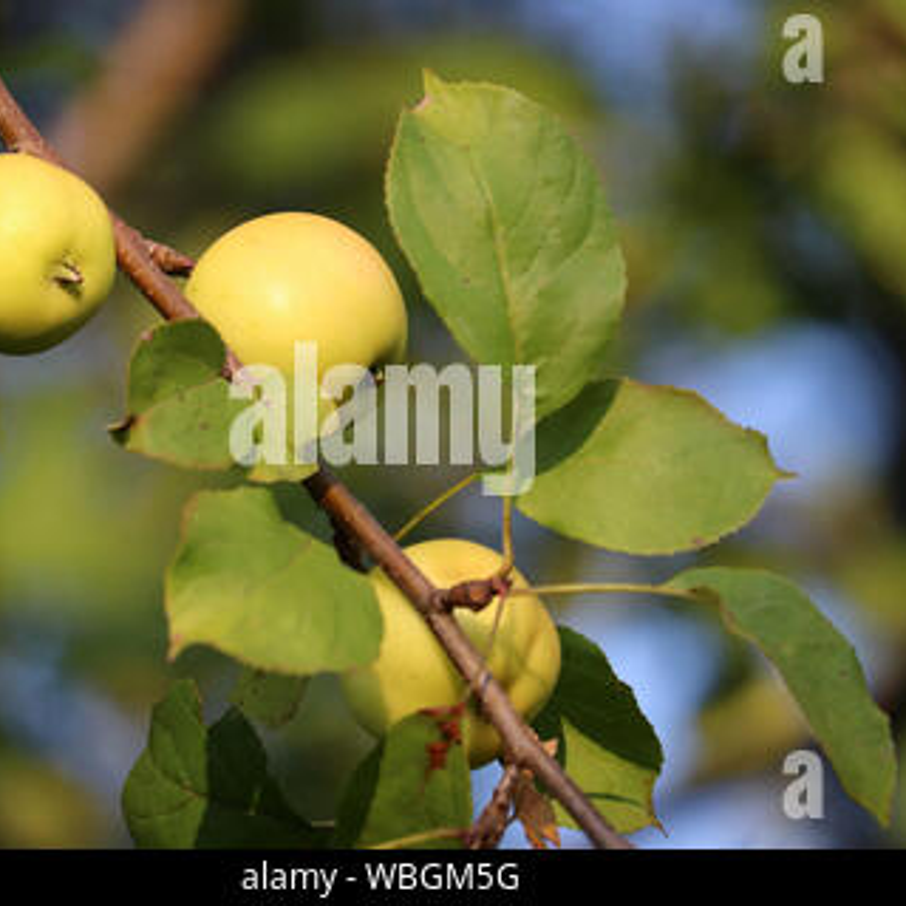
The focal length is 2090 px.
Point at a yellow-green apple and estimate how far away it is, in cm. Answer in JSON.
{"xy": [15, 253], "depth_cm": 46.1}
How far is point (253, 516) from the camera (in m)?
0.444
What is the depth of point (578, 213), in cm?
48.7
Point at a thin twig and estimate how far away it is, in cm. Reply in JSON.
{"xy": [318, 485], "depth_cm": 46.2}
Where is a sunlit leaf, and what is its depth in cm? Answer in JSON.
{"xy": [508, 233], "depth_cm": 48.5}
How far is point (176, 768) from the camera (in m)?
0.473
